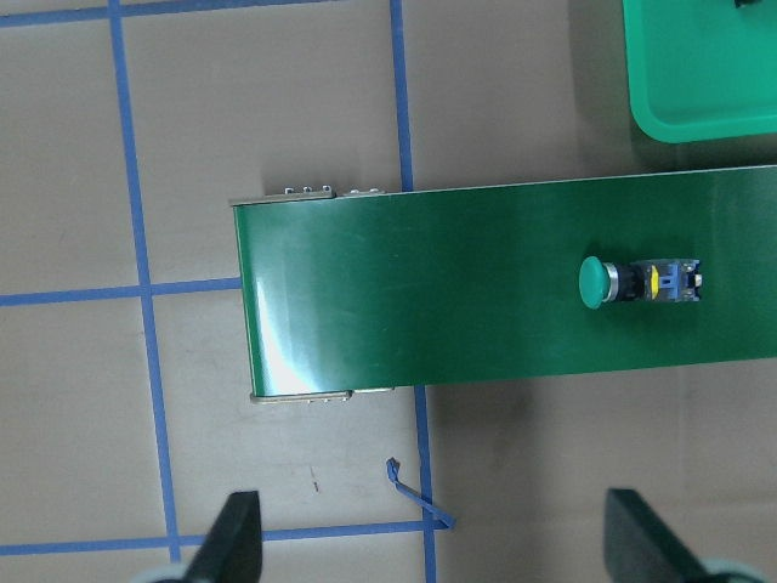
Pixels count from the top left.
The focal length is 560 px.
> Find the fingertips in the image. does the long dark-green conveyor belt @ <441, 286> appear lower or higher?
Higher
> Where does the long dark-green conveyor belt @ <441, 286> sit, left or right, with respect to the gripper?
Right
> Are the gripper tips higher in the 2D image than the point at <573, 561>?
Yes
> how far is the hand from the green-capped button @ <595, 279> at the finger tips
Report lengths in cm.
28.8 centimetres
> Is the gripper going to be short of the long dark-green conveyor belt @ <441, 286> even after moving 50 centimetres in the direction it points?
No
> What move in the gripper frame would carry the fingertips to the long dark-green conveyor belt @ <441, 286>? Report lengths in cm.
Right 2.5 centimetres, up 3.5 centimetres and forward 27.3 centimetres
